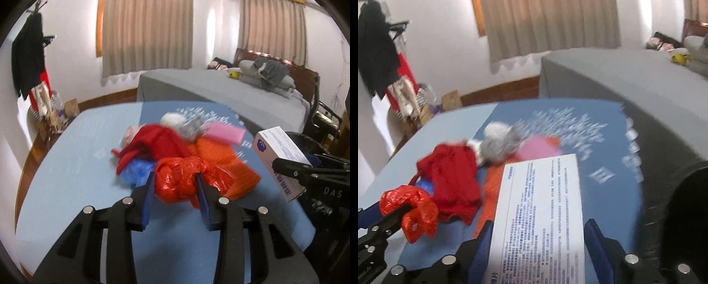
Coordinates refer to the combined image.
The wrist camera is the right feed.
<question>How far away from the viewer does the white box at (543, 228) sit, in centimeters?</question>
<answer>The camera is 9.5 cm from the white box at (543, 228).</answer>
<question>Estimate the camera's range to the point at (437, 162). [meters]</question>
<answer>Approximately 0.237 m.</answer>
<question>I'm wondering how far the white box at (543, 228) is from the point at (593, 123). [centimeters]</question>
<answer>Approximately 30.7 cm.</answer>
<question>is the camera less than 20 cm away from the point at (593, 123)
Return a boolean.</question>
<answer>False</answer>
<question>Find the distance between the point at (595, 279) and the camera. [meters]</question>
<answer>About 0.134 m.</answer>
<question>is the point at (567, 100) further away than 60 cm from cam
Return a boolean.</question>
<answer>False</answer>
